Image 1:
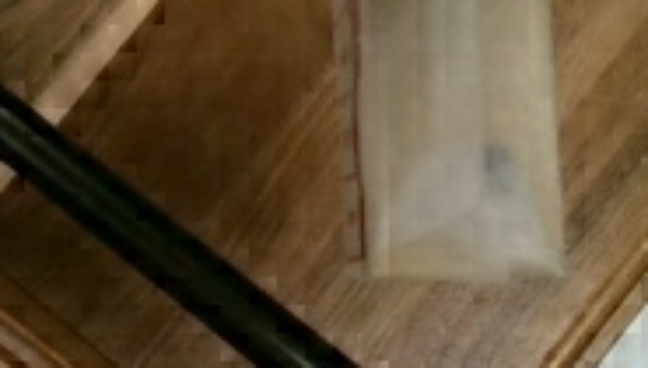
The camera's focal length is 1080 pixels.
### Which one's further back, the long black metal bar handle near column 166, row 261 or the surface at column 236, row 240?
The surface at column 236, row 240 is farther.

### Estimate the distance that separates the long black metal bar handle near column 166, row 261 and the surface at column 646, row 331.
It comes to 19.6 centimeters.

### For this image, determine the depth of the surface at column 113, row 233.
Maybe 36.4 centimeters.

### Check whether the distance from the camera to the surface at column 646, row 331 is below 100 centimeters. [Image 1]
Yes

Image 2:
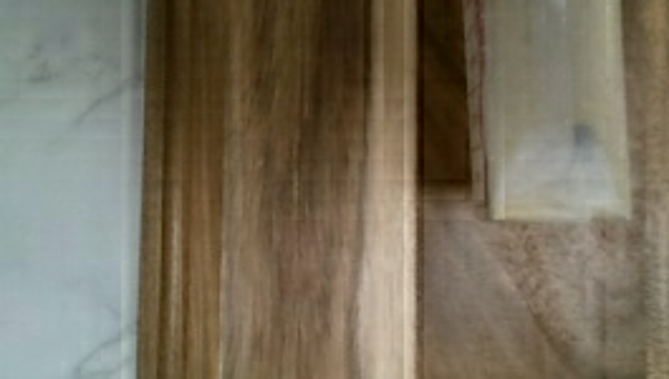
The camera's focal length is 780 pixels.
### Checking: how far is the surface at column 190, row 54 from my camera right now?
Its depth is about 26.3 centimeters.

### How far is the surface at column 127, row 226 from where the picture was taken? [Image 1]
The surface at column 127, row 226 sits about 36.3 centimeters away.

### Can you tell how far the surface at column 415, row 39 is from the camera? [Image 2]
I'd estimate 25.1 centimeters.

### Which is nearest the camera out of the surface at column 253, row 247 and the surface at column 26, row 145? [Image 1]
That's the surface at column 26, row 145.

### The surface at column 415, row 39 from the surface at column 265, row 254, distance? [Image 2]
Around 8.5 centimeters.

